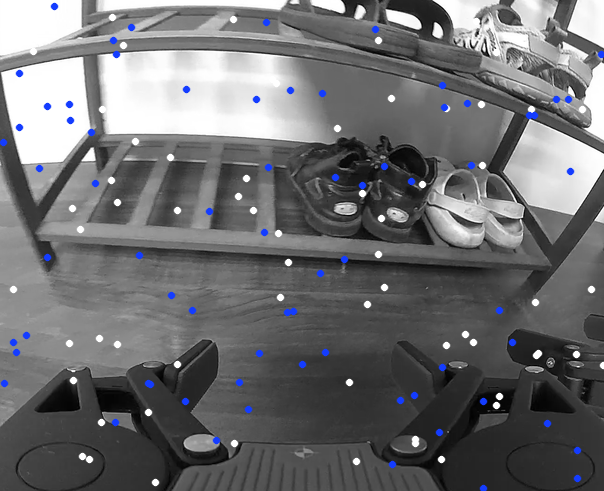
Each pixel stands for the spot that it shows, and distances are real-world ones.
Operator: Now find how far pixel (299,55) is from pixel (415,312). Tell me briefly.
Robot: They're about 11.7 inches apart.
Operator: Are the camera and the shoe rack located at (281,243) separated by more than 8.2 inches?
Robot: Yes.
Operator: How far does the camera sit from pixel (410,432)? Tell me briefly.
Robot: Maybe 2.5 inches.
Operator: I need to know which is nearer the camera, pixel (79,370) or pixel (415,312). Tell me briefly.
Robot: That would be pixel (79,370).
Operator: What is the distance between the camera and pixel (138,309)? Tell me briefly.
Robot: That's 12.9 inches.
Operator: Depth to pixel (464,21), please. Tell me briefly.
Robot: Approximately 15.2 inches.
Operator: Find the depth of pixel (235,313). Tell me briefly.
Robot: Its depth is about 13.7 inches.
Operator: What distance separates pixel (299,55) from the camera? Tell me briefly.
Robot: Depth: 8.6 inches.
